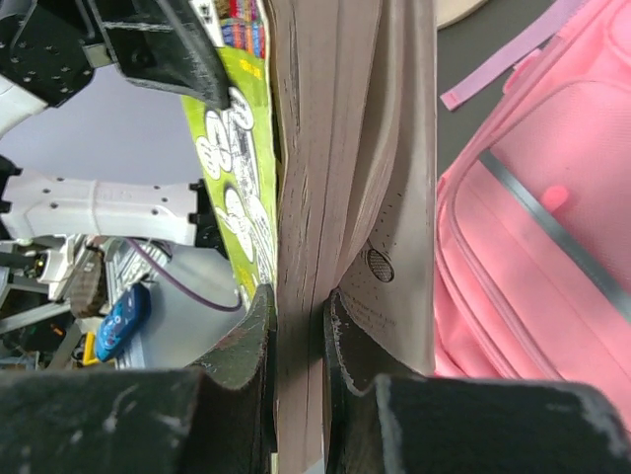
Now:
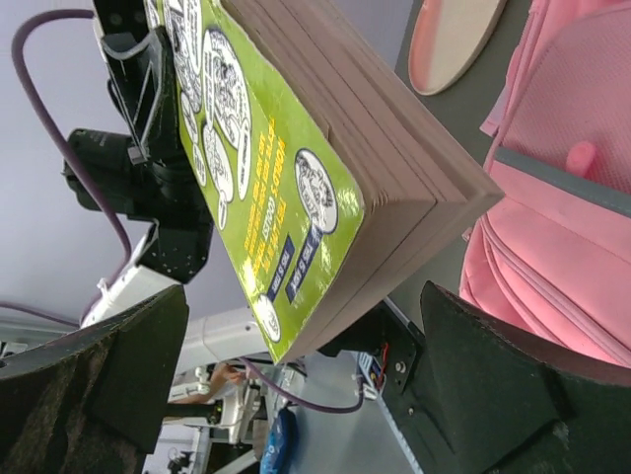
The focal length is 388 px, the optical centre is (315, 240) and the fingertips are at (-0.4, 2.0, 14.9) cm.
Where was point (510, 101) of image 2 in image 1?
[507, 118]
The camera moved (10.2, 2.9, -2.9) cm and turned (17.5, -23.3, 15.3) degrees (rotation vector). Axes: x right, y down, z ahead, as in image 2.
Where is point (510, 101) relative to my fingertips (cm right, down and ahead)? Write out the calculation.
In image 1: (507, 118)
Lens distortion: small
Without the rotation = (507, 118) rotated by (-17.5, 23.3, -15.3) degrees = (699, 140)
Shift in x = 699 − 510 = 189 px
Pixels from centre = 699 − 315 = 384 px
Depth = (focal length × move right − pixels from centre × move ahead) / shift = (388 × 10.2 − 384 × (-2.9)) / 189 = (3957.6 − (-1113.6)) / 189 = 5071.2 / 189 = 26.8 cm
Right of the camera ≈ 13.6 cm
Down from the camera ≈ -9.7 cm
Offset = (right, down, depth) − fingertips = (13.6, -9.7, 26.8) − (-0.4, 2.0, 14.9) = (14.0, -11.7, 11.9) cm
Would the fingertips close on that exact spot? no
